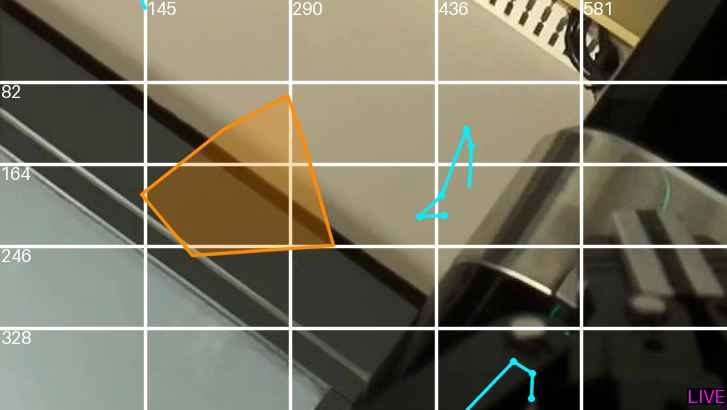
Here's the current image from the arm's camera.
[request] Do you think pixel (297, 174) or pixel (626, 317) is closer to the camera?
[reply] pixel (626, 317)
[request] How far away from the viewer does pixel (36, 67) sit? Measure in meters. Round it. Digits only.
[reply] 0.65
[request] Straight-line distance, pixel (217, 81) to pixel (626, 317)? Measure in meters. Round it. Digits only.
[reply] 0.53
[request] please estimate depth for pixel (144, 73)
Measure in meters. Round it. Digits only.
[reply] 0.64
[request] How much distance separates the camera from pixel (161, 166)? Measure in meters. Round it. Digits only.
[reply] 0.63
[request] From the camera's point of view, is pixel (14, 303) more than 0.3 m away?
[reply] yep
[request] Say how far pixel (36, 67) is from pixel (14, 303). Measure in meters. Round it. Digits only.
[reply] 0.18
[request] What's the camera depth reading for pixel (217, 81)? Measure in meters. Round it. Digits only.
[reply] 0.62
